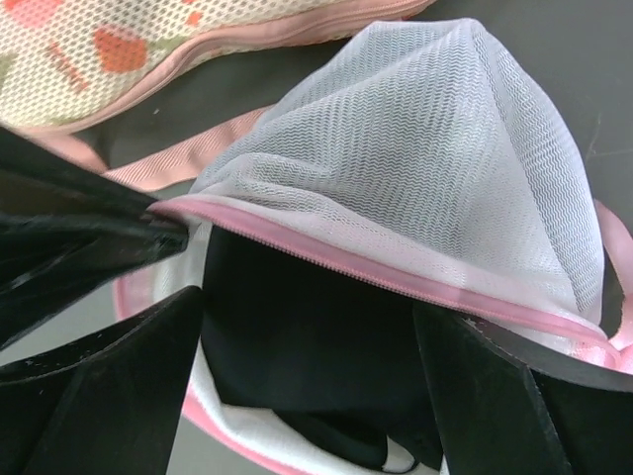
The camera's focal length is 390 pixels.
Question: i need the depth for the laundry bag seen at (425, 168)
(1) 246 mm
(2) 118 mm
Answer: (2) 118 mm

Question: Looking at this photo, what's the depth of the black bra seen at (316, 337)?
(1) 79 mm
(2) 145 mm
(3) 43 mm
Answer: (2) 145 mm

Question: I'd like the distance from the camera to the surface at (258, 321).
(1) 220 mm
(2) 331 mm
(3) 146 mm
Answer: (3) 146 mm

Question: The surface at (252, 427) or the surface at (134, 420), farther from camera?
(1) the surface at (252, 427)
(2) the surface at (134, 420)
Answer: (1) the surface at (252, 427)

